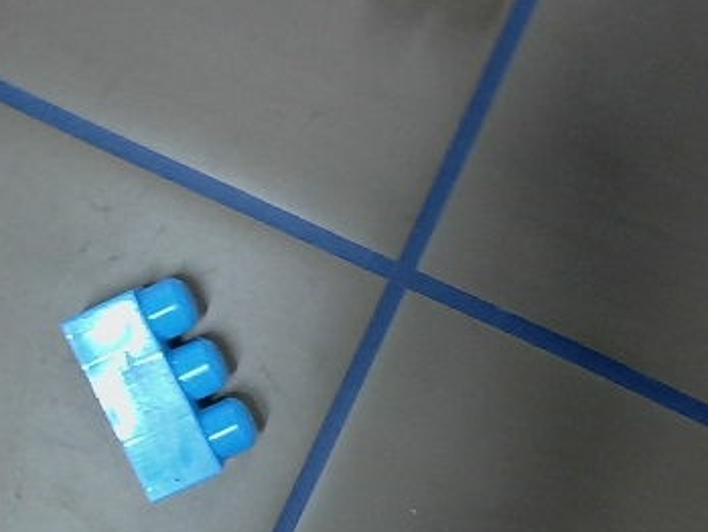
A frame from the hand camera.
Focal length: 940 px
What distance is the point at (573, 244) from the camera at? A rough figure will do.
0.47 metres

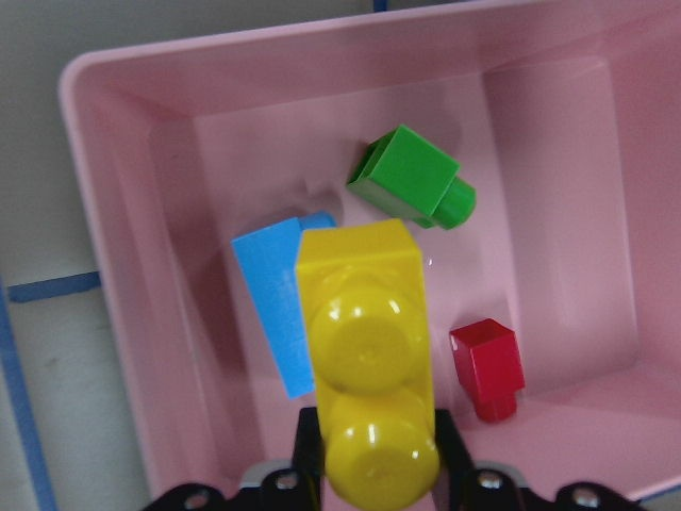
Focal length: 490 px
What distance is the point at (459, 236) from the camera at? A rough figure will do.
0.32 metres

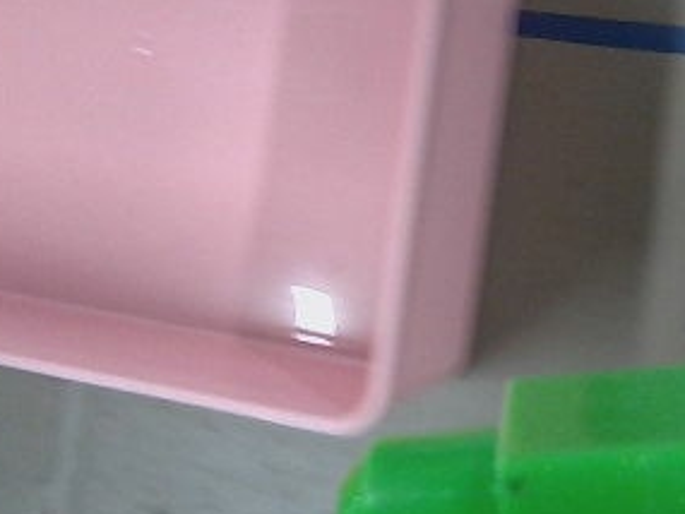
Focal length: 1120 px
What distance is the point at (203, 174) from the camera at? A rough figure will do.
0.47 metres

